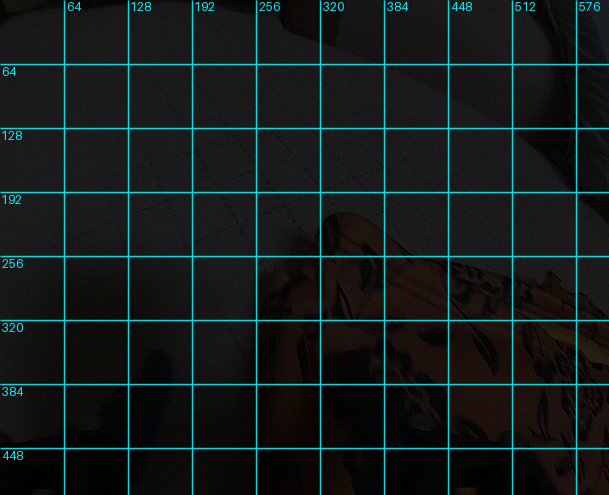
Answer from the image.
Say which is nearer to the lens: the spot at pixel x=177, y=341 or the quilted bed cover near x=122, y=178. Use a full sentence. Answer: Of the spot at pixel x=177, y=341 and the quilted bed cover near x=122, y=178, nearest the camera position is the spot at pixel x=177, y=341.
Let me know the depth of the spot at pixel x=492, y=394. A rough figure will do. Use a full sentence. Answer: From where the picture was taken, the spot at pixel x=492, y=394 is about 16 cm away.
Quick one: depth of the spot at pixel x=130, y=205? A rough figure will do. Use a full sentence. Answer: The spot at pixel x=130, y=205 appears at a camera distance of 19 cm.
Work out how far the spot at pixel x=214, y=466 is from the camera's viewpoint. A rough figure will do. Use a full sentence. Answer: The z-distance from the camera to the spot at pixel x=214, y=466 is 13 cm.
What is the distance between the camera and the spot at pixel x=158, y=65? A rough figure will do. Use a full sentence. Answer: Measured from the camera, the spot at pixel x=158, y=65 is 31 cm away.
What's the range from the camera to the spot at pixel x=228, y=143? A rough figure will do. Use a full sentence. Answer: The camera's distance to the spot at pixel x=228, y=143 comes out to 25 cm.
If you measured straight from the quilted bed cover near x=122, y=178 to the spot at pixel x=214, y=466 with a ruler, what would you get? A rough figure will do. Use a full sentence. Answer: Taking depth into account, the quilted bed cover near x=122, y=178 and the spot at pixel x=214, y=466 are 19 cm apart.
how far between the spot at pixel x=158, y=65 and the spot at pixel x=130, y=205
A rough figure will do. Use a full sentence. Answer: The real-world distance between the spot at pixel x=158, y=65 and the spot at pixel x=130, y=205 is approximately 21 cm.
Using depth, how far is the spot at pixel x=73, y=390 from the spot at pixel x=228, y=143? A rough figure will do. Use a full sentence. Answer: Measured in 3D, the distance from the spot at pixel x=73, y=390 to the spot at pixel x=228, y=143 is 21 cm.
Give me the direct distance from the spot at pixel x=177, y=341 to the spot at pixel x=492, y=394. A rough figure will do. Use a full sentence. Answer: The segment joining the spot at pixel x=177, y=341 and the spot at pixel x=492, y=394 has a length of 18 cm.
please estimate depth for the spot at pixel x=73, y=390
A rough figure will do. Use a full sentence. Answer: The camera is separated from the spot at pixel x=73, y=390 by 12 cm.
